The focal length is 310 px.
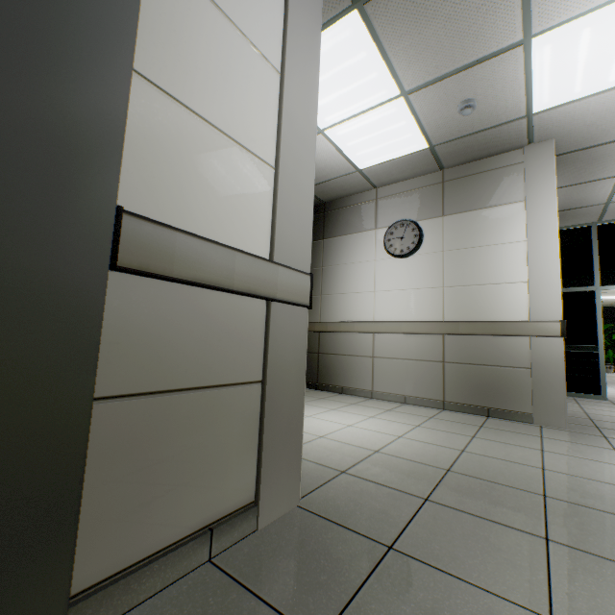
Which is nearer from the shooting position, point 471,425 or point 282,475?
point 282,475

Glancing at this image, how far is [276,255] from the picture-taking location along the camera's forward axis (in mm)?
1429

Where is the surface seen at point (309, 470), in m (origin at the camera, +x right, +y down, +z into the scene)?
(0.01, 1.01, 1.92)

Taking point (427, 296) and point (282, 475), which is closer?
point (282, 475)

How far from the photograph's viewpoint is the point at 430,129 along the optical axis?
3.54m

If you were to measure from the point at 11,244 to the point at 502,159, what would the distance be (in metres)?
4.84

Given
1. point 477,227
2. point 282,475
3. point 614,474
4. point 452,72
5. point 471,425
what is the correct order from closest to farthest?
point 282,475, point 614,474, point 452,72, point 471,425, point 477,227

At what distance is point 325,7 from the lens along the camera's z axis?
2305 mm

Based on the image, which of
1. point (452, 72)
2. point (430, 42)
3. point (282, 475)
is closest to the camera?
point (282, 475)

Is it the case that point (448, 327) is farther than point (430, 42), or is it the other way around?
point (448, 327)

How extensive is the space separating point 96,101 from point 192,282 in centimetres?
54

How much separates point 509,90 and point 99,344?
13.0 ft

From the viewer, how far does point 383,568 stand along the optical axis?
43.4 inches

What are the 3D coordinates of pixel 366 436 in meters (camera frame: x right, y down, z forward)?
(0.51, 1.12, 2.67)

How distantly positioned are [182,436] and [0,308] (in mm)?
637

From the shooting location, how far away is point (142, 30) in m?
0.99

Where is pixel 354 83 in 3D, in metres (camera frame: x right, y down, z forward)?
(0.45, -2.16, 2.96)

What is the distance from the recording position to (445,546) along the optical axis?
124 centimetres

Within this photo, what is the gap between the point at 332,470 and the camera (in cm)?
193

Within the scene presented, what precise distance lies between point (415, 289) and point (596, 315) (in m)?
4.00

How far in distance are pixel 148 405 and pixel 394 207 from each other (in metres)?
4.57

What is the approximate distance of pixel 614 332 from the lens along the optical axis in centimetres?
1429

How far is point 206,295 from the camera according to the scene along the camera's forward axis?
1148 mm
